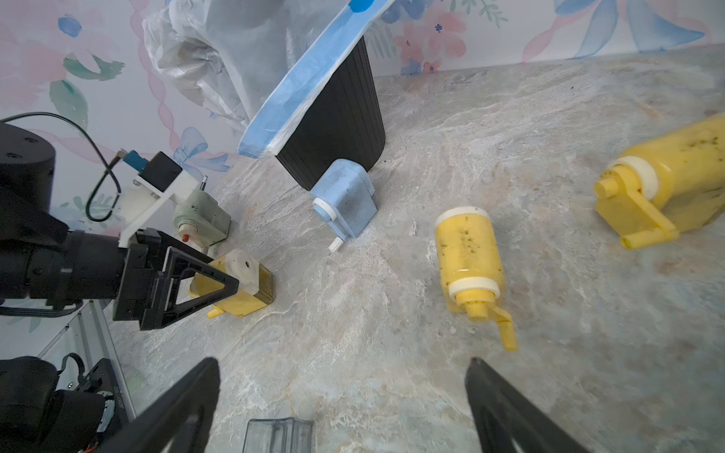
I need to know if the spot at [517, 314] is closer than 42 centimetres to the camera. Write 1 for yes and 0 for no. Answer: 1
Tell me the distance between the spot at [633, 330] and the spot at [633, 390]. (Unit: centimeters) A rough figure will do. Spell it out. Answer: four centimetres
what depth is the spot at [395, 156] at
(Unit: centimeters) A rough figure will do. Spell it out. Answer: forty-one centimetres
